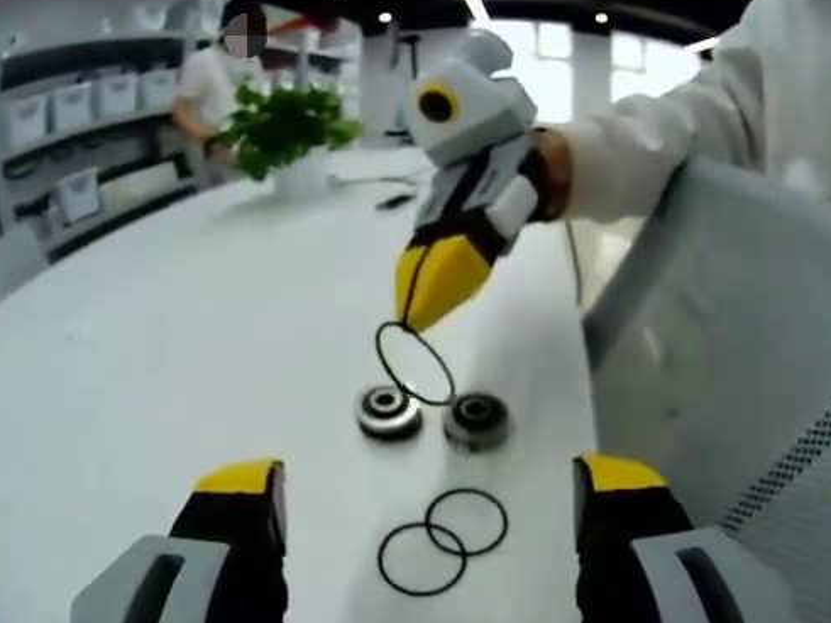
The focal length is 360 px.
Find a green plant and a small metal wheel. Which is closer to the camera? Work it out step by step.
Green plant: pixel (275, 129), depth ≈ 70.3 cm
Small metal wheel: pixel (388, 417), depth ≈ 21.4 cm
Depths: 21.4 < 70.3
Answer: small metal wheel
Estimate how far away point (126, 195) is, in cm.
169.9
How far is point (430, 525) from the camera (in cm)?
16.3
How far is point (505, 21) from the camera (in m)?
3.810
